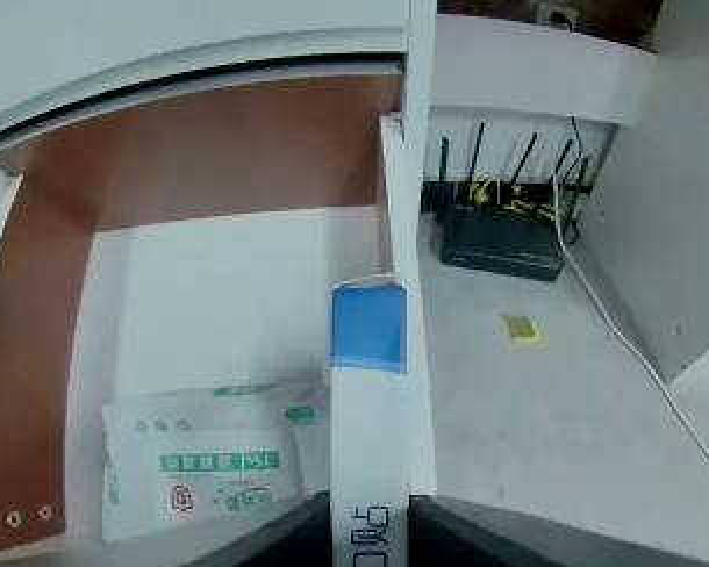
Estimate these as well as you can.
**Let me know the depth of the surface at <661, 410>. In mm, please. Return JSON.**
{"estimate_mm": 512}

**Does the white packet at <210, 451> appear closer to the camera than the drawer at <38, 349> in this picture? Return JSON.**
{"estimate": true}

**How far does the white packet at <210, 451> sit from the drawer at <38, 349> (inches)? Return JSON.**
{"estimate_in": 6.8}

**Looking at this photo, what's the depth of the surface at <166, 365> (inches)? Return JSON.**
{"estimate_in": 10.3}

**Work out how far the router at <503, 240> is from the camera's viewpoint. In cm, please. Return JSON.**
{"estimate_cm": 72.0}

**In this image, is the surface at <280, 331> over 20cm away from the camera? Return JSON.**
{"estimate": true}

